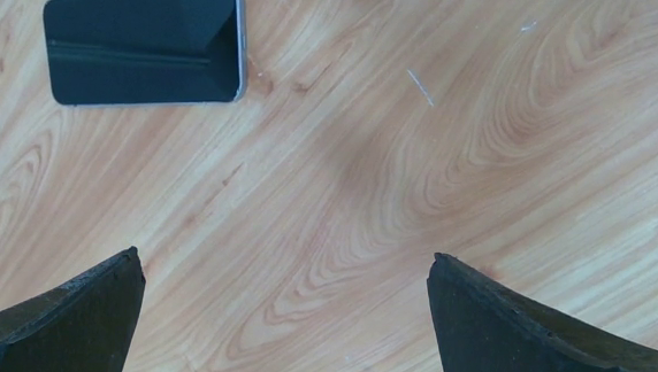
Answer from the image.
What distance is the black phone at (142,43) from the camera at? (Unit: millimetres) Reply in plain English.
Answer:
From where the picture was taken, the black phone at (142,43) is about 299 millimetres away.
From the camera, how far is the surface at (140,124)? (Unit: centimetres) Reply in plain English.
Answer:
In camera coordinates, the surface at (140,124) has a depth of 32.1 centimetres.
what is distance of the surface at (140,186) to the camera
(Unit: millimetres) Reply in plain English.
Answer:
The surface at (140,186) lies at roughly 330 millimetres from the camera.
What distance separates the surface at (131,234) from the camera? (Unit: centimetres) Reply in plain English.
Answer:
The distance from the camera to the surface at (131,234) is 33.9 centimetres.
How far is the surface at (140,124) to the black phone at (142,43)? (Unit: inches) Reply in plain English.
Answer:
Taking depth into account, the surface at (140,124) and the black phone at (142,43) are 2.1 inches apart.
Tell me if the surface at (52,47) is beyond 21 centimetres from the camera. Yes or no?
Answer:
Yes
